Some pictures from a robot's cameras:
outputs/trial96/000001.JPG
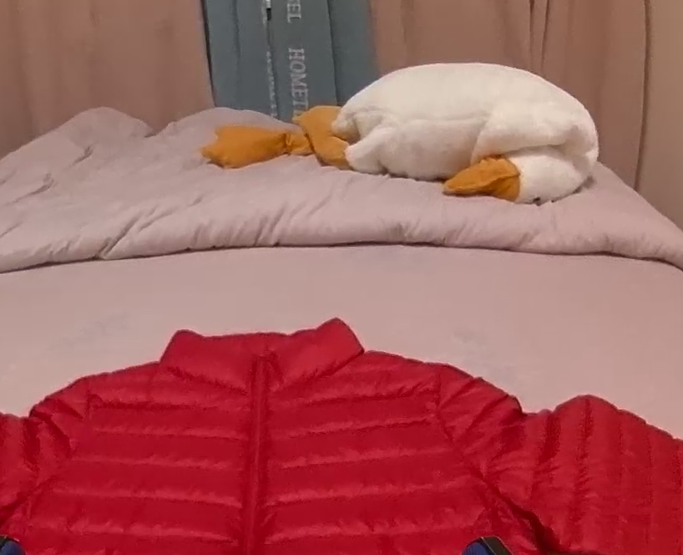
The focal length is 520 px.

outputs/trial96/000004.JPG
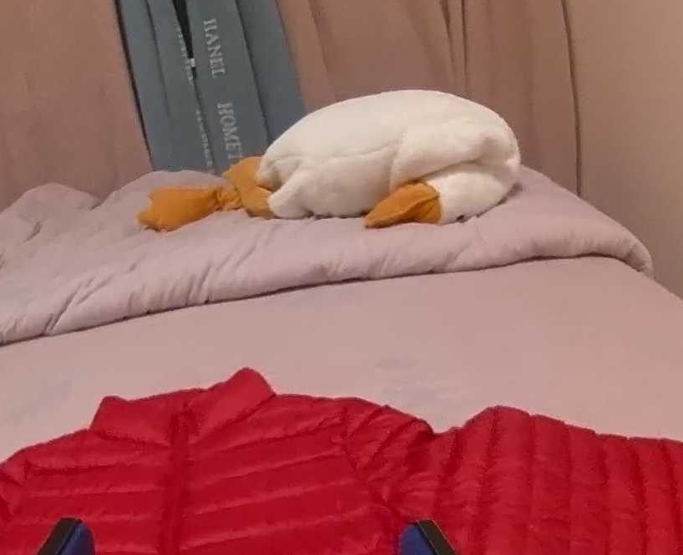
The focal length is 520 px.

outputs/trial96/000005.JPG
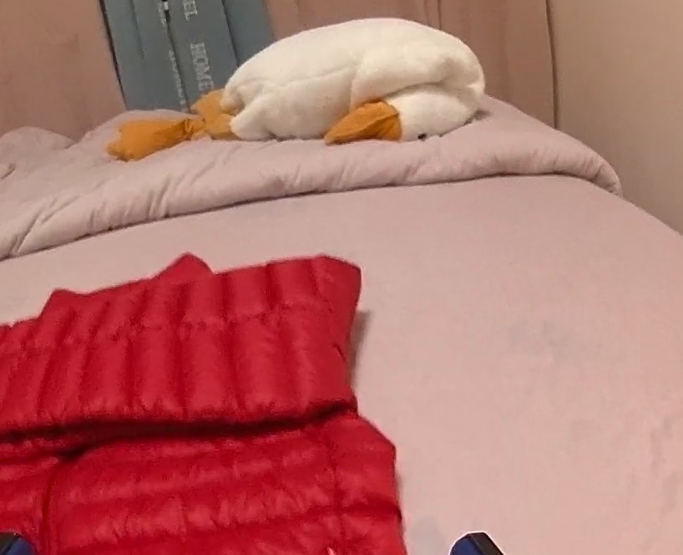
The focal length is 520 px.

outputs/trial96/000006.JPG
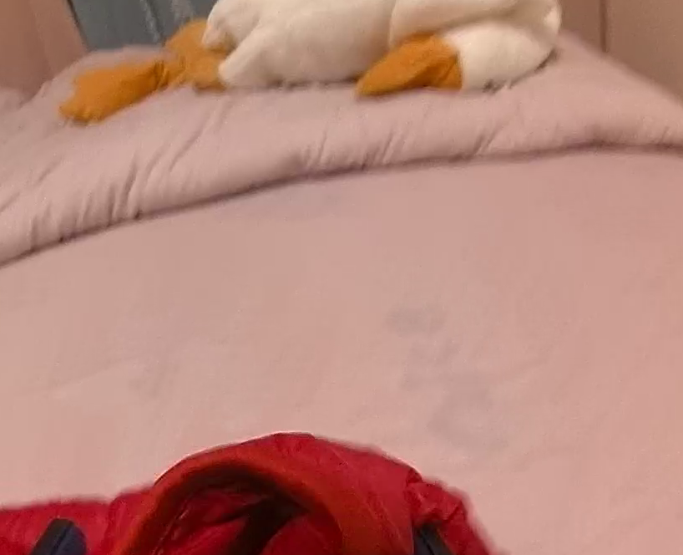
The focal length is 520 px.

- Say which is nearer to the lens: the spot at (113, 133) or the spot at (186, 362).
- the spot at (186, 362)
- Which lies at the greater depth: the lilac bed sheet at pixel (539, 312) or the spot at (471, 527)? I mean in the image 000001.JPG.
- the lilac bed sheet at pixel (539, 312)
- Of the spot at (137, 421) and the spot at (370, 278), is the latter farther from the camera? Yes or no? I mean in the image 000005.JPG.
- yes
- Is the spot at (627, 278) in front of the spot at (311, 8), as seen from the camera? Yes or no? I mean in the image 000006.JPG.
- yes
